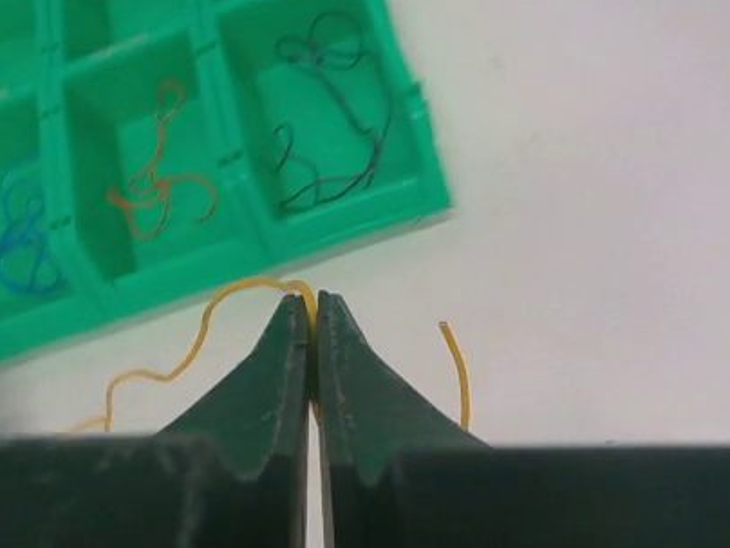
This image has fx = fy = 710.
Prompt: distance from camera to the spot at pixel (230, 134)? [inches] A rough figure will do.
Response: 17 in

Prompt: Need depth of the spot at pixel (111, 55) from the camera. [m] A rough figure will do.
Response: 0.48 m

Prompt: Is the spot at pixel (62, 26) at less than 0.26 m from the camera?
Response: No

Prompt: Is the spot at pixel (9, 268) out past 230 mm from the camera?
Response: Yes

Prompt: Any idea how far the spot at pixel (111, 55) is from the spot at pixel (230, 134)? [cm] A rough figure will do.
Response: 12 cm

